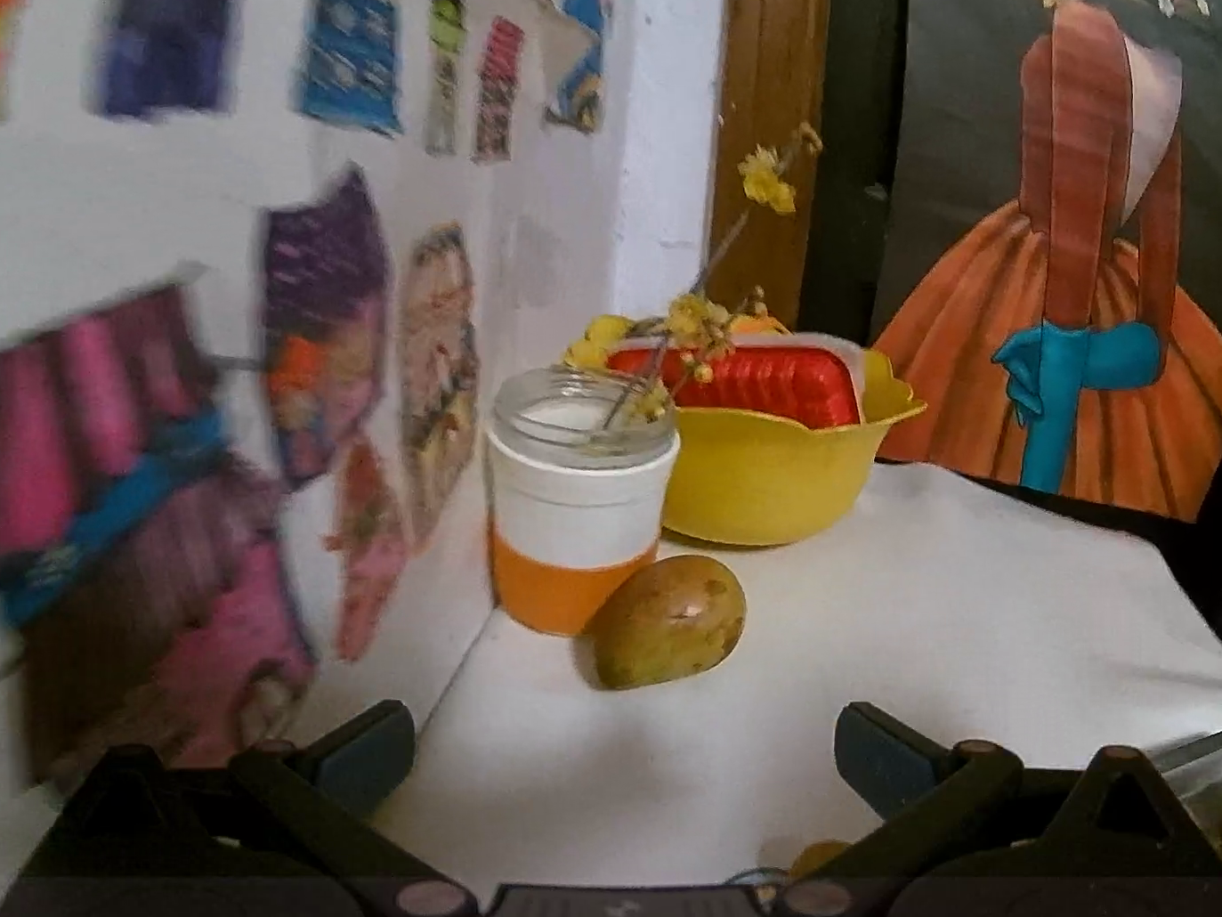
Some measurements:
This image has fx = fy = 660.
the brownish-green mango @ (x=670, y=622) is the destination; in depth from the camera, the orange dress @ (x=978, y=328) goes closer
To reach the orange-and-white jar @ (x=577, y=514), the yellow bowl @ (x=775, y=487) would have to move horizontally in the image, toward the left.
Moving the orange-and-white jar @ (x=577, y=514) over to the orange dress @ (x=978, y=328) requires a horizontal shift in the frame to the right.
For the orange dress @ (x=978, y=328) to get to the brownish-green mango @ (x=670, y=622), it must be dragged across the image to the left.
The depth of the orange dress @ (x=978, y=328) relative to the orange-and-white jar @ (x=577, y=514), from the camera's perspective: farther.
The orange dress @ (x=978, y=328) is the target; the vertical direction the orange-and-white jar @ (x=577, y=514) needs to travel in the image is up.
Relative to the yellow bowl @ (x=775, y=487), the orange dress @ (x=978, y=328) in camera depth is farther.
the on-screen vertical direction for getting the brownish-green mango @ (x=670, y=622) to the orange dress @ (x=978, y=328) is up
